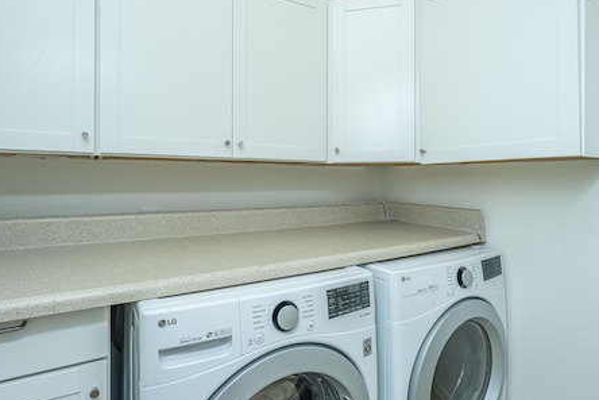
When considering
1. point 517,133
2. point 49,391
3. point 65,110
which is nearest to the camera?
point 49,391

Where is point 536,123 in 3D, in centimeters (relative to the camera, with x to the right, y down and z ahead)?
(83, -27, 119)

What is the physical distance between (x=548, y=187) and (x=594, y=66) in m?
0.52

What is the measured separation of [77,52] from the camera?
1042 millimetres

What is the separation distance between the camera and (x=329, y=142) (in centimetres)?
165

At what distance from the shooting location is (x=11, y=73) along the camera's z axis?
96 cm

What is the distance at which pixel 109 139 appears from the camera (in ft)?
3.67

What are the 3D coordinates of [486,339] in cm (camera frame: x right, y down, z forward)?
(80, 59, 152)

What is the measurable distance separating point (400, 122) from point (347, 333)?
1.02m

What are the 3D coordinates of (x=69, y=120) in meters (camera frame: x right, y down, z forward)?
(-0.76, -0.26, 1.05)

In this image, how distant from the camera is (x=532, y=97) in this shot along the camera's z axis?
119 cm

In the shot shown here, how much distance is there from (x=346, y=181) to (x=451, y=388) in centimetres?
117

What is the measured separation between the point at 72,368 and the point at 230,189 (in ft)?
3.45

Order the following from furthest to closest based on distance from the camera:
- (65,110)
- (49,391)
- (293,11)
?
(293,11), (65,110), (49,391)

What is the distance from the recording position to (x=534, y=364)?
5.07ft

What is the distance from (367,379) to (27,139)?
4.34 ft

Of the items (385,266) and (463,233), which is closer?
(385,266)

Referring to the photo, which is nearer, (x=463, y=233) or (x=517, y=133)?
(x=517, y=133)

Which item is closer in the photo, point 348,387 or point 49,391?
point 49,391

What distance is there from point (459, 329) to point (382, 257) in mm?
514

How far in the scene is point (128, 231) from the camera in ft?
4.65

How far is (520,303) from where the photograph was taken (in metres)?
1.58

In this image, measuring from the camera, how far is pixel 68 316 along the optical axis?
0.81 m
